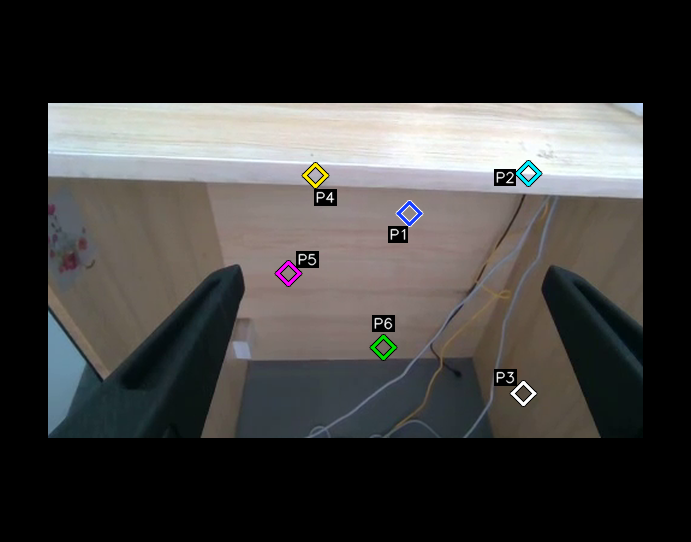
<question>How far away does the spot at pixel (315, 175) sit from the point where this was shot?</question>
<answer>27.0 centimetres</answer>
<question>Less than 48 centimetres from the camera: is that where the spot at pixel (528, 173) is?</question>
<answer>yes</answer>
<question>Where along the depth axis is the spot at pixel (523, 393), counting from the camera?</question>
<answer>96.3 centimetres</answer>
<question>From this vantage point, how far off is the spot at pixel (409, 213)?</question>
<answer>89.6 centimetres</answer>
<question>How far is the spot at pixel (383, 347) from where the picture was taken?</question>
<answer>125.8 centimetres</answer>
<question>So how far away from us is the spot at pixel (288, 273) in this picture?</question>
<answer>101.7 centimetres</answer>
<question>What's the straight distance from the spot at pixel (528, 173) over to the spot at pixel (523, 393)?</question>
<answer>84.7 centimetres</answer>
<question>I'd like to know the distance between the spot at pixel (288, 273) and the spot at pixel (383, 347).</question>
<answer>43.4 centimetres</answer>
